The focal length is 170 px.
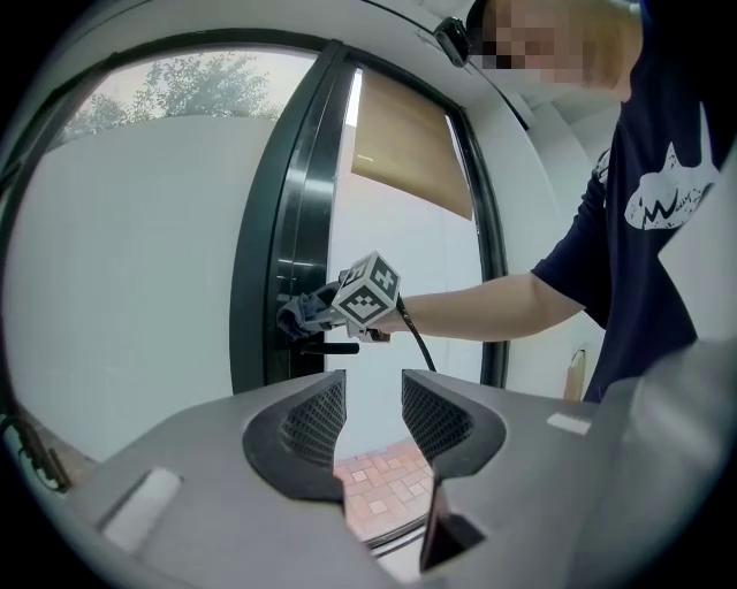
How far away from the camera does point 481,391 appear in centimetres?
6.9

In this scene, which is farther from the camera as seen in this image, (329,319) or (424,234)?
(424,234)

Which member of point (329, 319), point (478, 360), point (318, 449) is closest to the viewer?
point (318, 449)

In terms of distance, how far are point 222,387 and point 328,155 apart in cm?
61.2

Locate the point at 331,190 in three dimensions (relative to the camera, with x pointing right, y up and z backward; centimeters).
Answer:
(-10.3, 26.9, -40.9)

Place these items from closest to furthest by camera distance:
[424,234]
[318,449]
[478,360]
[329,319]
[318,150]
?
[318,449]
[329,319]
[318,150]
[424,234]
[478,360]

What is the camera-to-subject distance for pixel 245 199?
0.30 m

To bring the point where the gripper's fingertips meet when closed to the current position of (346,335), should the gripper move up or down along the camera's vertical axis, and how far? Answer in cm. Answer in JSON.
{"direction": "down", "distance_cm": 5.0}

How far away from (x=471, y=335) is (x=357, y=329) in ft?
0.58

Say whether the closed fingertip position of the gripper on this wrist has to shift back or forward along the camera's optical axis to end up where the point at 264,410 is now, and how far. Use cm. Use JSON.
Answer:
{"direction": "back", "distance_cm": 5.2}

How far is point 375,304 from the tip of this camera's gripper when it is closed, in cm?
12.6

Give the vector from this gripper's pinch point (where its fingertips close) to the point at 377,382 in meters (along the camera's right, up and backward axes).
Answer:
(0.010, -0.190, -0.330)

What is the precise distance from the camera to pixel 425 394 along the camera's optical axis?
87mm

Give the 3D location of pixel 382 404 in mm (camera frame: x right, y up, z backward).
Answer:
(35, -314, -439)

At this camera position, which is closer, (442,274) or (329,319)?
(329,319)

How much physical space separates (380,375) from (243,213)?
19.67 inches

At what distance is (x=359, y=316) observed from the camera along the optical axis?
24.4 cm

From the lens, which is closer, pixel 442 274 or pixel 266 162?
pixel 266 162

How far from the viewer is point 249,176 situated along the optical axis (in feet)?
0.98

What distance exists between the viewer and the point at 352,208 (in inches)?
17.62

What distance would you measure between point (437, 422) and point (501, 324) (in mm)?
208

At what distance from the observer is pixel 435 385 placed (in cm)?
8.4

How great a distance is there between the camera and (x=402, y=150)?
0.53 meters

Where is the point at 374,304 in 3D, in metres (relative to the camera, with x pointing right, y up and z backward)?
(0.006, -0.015, -0.230)

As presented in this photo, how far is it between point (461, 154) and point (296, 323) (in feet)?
3.88

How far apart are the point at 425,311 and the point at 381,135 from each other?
0.63 m

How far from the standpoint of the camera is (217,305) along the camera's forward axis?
0.27 meters
